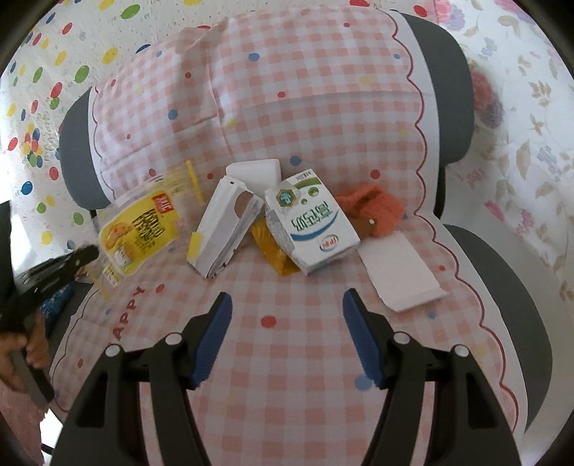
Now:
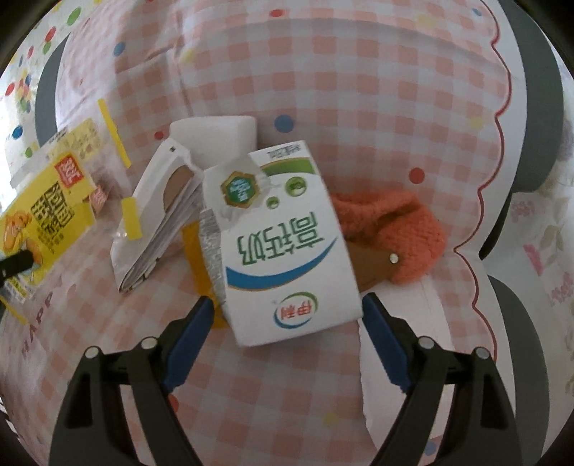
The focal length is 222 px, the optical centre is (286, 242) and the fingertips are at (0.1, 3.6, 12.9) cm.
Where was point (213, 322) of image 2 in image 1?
[283, 273]
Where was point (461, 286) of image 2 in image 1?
[423, 232]
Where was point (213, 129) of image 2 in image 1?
[256, 168]
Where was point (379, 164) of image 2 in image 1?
[352, 173]
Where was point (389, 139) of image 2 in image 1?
[354, 157]
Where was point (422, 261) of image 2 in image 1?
[390, 221]
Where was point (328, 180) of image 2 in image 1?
[327, 186]
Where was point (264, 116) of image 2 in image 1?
[283, 158]
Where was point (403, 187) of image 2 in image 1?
[368, 182]
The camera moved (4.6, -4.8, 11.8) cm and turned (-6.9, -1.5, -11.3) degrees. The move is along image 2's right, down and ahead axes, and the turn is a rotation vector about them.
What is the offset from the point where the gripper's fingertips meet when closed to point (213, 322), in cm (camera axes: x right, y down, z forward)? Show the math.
Same point in image 1: (283, 273)
Lens distortion: too large to triangulate
Estimated depth: about 13.2 cm
Right of the camera: about -4.8 cm
Down from the camera: about 5.3 cm
From the fingertips = (right, down, depth) - fingertips = (-4.8, 5.3, 13.2) - (0.1, 3.6, 12.9) = (-4.9, 1.7, 0.3) cm
If I closed now, would that point be between the fingertips? maybe
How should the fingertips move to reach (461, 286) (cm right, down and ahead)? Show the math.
Same point in image 1: (423, 232)
Lens distortion: too large to triangulate
Estimated depth: about 15.4 cm
Right of the camera: about 16.2 cm
Down from the camera: about 4.1 cm
From the fingertips = (right, down, depth) - fingertips = (16.2, 4.1, 15.4) - (0.1, 3.6, 12.9) = (16.1, 0.5, 2.5) cm
If I closed now, would that point be between the fingertips? no
